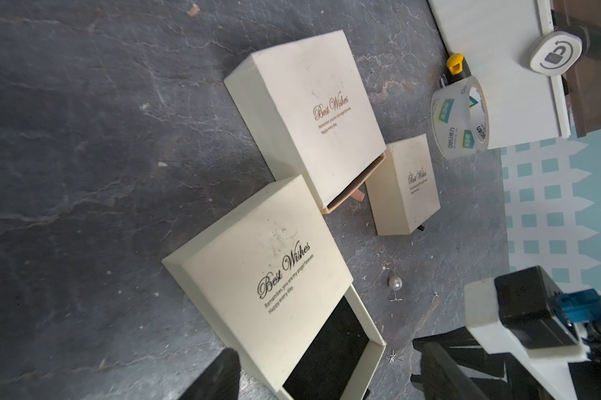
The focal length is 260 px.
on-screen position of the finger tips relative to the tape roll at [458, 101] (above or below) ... below
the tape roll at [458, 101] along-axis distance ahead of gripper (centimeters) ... 32.2
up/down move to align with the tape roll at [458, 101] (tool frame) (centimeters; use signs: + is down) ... -5.3
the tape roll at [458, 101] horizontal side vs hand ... right
